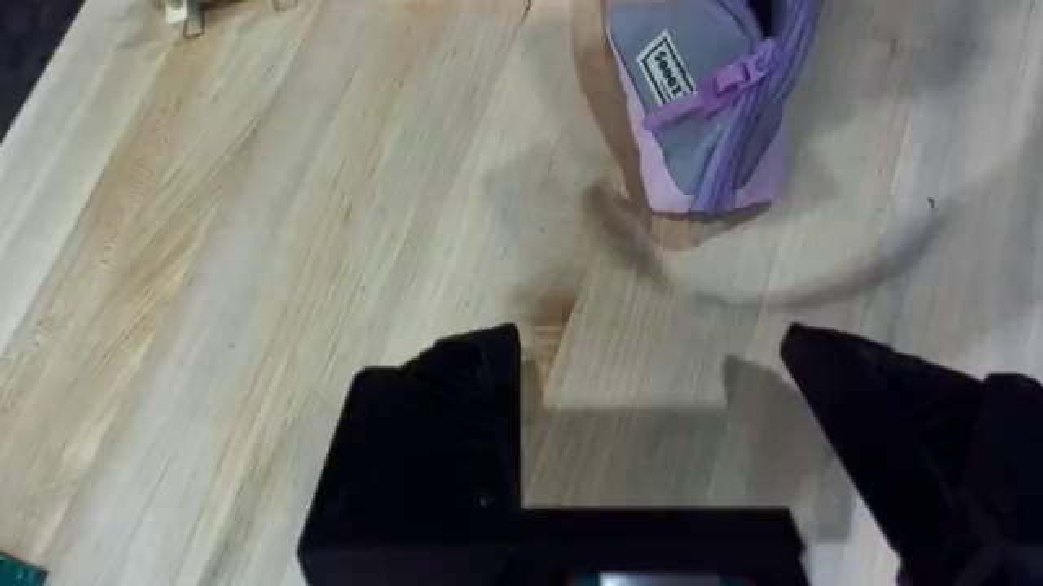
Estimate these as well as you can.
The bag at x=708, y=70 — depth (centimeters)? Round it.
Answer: Around 27 cm
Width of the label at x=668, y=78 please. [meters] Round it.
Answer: Around 0.02 m
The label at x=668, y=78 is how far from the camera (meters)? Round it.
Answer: Around 0.28 m
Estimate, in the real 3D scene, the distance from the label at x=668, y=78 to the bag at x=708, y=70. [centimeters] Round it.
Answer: Around 2 cm
